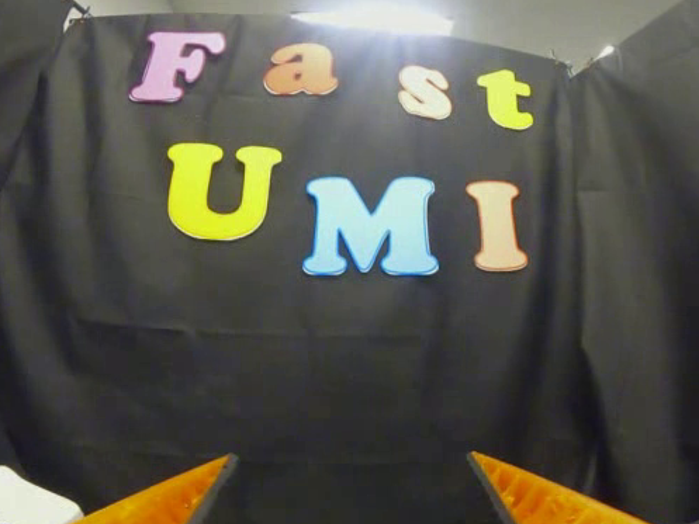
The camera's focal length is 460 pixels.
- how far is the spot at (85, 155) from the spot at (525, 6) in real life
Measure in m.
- 2.957 m.
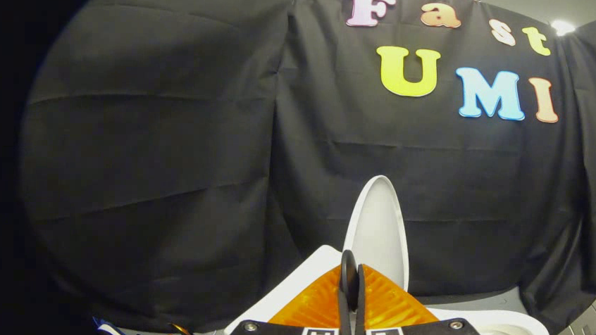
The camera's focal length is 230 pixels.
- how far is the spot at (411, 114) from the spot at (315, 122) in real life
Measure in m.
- 0.456 m.
